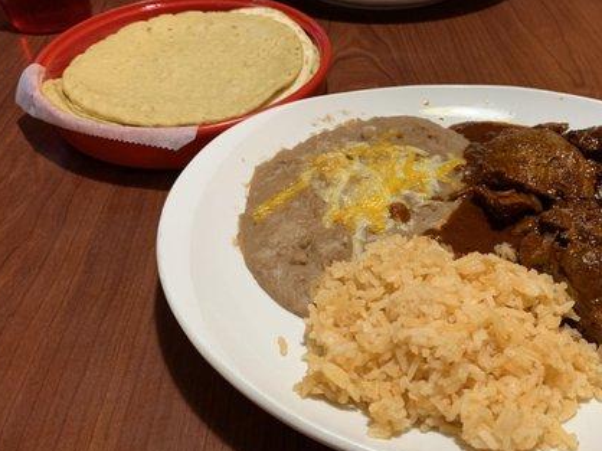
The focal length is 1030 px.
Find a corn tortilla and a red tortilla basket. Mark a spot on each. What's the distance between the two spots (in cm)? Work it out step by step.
Corn tortilla: pixel (185, 69), depth ≈ 63.4 cm
Red tortilla basket: pixel (150, 10), depth ≈ 69.5 cm
Difference across the image ≈ 5.8 cm
Depth difference = 69.5 - 63.4 = 6.1 cm
Total distance = √(difference across the image² + depth difference²) = √(5.8² + 6.1²) = 8.4 cm
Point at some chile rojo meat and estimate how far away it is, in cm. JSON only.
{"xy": [589, 229], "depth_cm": 52.1}
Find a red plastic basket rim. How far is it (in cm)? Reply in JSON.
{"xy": [193, 5], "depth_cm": 70.6}
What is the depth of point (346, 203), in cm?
54.3
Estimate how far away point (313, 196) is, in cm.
54.7
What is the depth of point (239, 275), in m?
0.511
